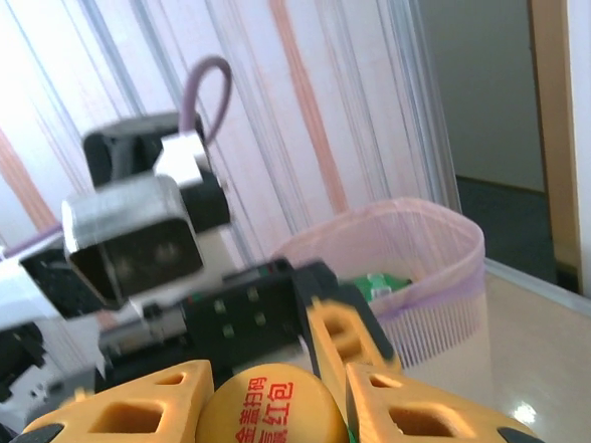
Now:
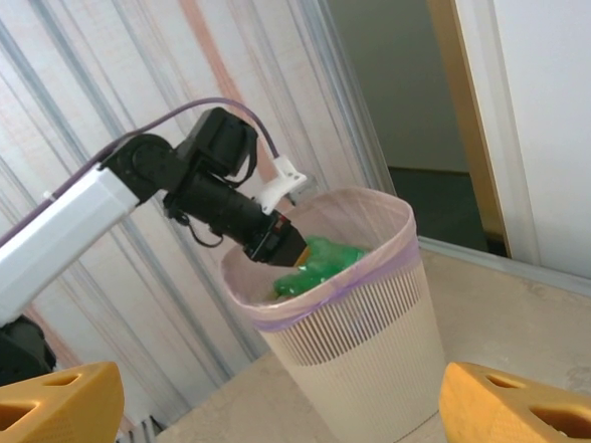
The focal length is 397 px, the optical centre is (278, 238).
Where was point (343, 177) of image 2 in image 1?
[406, 183]
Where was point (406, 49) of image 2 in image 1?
[491, 51]
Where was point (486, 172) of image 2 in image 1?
[570, 198]
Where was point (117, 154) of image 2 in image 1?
moved
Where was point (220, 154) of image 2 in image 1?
moved
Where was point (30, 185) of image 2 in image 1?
hidden
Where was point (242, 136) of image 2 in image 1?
moved
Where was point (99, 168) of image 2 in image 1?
moved
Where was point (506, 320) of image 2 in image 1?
[568, 365]
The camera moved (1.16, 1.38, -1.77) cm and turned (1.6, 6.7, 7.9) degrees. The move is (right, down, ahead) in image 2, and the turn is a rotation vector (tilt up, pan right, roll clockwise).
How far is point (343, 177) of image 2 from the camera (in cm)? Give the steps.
In image 1: (406, 183)
Lens distortion: small
Without the rotation = (406, 183) rotated by (-1.6, -6.7, -7.9) degrees = (349, 182)
Parallax in x = 349 - 343 = 6 px, too small to triangulate
Depth by eye ≈ 92.3 cm
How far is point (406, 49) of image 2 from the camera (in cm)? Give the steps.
In image 1: (491, 51)
Lens distortion: small
Without the rotation = (491, 51) rotated by (-1.6, -6.7, -7.9) degrees = (408, 50)
Parallax in x = 408 - 406 = 2 px, too small to triangulate
Depth by eye ≈ 253.5 cm
